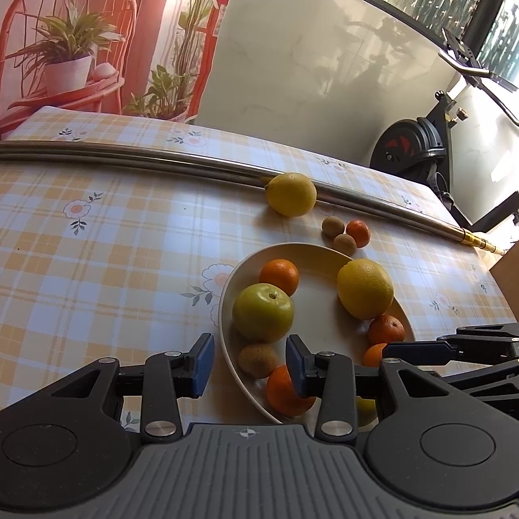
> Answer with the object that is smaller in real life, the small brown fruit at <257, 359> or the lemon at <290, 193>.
small brown fruit
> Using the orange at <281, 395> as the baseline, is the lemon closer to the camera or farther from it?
farther
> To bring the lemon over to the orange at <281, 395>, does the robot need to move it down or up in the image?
down
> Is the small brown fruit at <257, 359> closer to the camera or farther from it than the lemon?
closer
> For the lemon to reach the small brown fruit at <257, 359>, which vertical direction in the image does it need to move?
down
